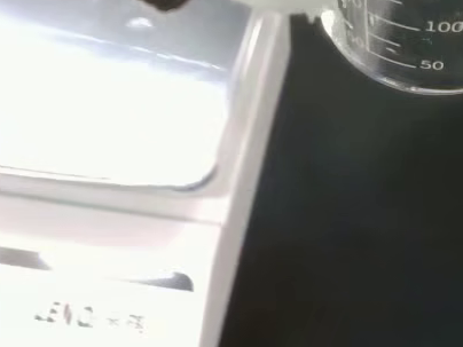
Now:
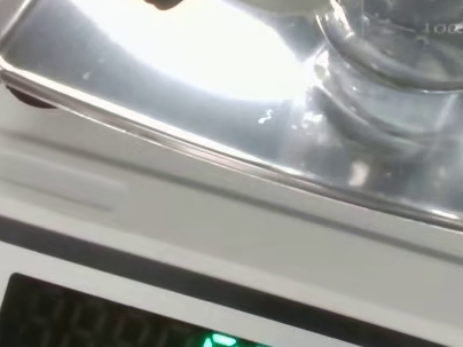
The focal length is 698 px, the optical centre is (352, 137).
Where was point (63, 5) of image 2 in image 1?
out of view
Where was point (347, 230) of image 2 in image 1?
[28, 198]
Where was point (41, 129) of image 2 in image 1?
out of view
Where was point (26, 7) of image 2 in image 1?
out of view
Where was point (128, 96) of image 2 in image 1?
out of view
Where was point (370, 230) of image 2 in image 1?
[44, 196]
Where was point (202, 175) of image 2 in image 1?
out of view
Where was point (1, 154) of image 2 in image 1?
out of view
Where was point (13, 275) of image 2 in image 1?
out of view
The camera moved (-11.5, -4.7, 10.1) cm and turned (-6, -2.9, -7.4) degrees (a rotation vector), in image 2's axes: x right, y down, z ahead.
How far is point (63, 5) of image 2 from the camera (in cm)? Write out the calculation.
Match in image 1: out of view, so can't triangulate
Estimated depth ~ 19.8 cm
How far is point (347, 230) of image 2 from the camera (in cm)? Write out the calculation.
Match in image 1: (28, 198)
Lens distortion: small
Corrected for the turn = (28, 198) rotated by (6, 2.9, 7.4) degrees = (70, 85)
Shift in x = 70 - 347 = -277 px
Pixels from centre = 70 - 352 = -282 px
Depth = (focal length * move right - pixels from centre * move ahead) / shift = (698 * (-11.5) - (-282) * 10.1) / (-277) = (-8027 - (-2848.2)) / (-277) = -5178.8 / (-277) = 18.7 cm
